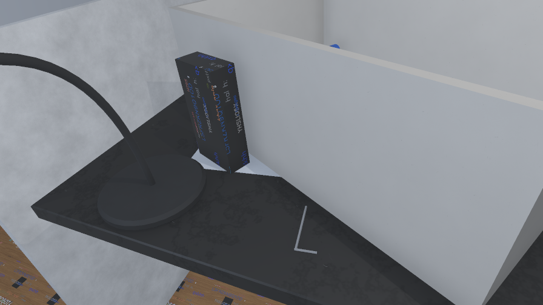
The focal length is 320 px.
Who's farther from the camera here, the point at (33, 202) or the box at (214, 109)? Format: JSON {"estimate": "point at (33, 202)"}
Please tell me the depth of the point at (422, 105) as seen from the camera. Measure in cm. Format: JSON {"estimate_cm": 26.1}
What depth does the camera see the hex key at (299, 234) at? Measure in cm. Format: JSON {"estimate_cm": 41.2}
Give me the depth of the point at (529, 252). Measure in cm. Format: JSON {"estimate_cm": 36.5}
please estimate depth for the point at (503, 252)
Measure in cm. Format: JSON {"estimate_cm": 25.8}
Quick one: depth of the point at (443, 261)? Measure in cm. Format: JSON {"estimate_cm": 31.3}
In this picture, how far from the camera is the point at (436, 243)? Measure in cm. Format: JSON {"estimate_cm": 31.1}
